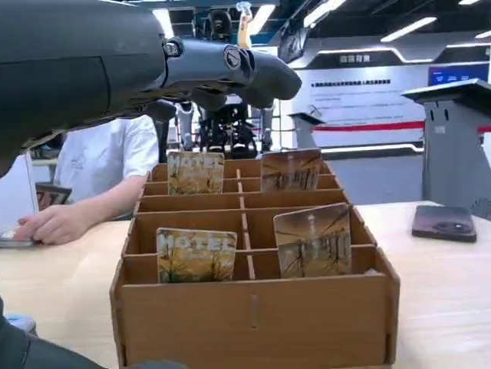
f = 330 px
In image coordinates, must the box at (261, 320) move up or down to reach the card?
up
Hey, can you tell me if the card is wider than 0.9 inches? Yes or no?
yes
